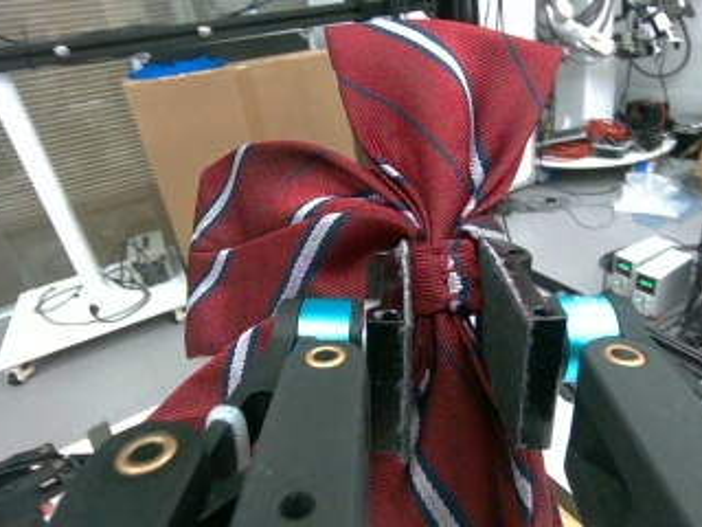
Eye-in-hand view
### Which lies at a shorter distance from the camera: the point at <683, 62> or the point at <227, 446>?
point at <227, 446>

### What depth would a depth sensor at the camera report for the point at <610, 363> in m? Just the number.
0.06

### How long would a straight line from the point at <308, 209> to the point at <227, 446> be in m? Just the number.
0.08

